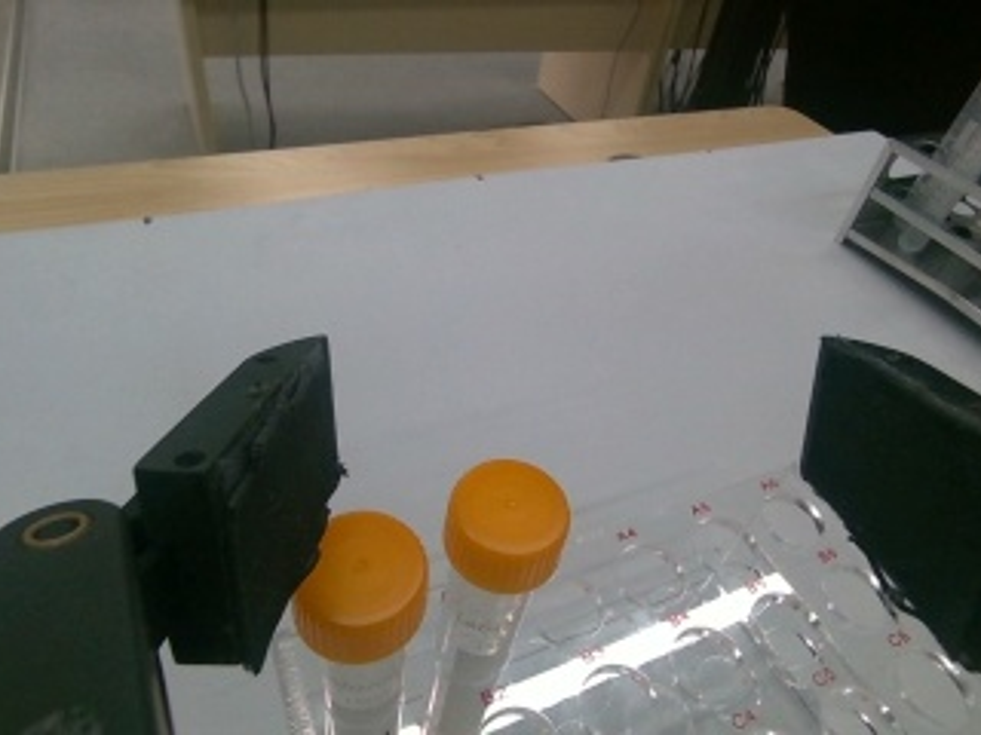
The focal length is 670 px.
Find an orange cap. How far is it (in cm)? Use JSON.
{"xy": [510, 512], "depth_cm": 11.1}
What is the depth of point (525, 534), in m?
0.108
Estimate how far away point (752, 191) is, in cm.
47.9
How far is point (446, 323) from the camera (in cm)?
33.1
